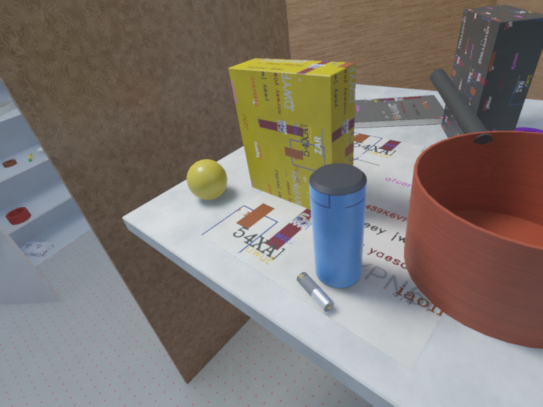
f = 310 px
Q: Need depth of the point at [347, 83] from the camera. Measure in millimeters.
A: 365
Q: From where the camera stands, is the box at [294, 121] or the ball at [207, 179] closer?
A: box
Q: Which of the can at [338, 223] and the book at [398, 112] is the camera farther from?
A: book
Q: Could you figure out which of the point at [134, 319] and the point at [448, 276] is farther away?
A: point at [134, 319]
